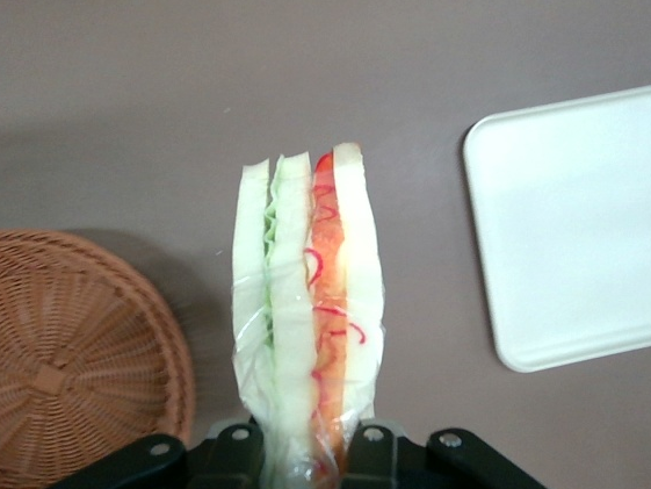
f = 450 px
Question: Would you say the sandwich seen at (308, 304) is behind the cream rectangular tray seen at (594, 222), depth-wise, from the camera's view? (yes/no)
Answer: no

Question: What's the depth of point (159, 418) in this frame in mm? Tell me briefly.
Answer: The range from the camera to point (159, 418) is 444 millimeters.

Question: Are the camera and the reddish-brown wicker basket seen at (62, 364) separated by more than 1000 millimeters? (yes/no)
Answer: no

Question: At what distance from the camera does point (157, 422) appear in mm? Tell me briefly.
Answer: Point (157, 422) is at a depth of 445 millimeters.

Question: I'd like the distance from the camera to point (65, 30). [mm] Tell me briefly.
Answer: Point (65, 30) has a depth from the camera of 443 millimeters.

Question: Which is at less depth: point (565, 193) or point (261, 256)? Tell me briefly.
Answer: Of point (565, 193) and point (261, 256), the camera is closer to point (261, 256).

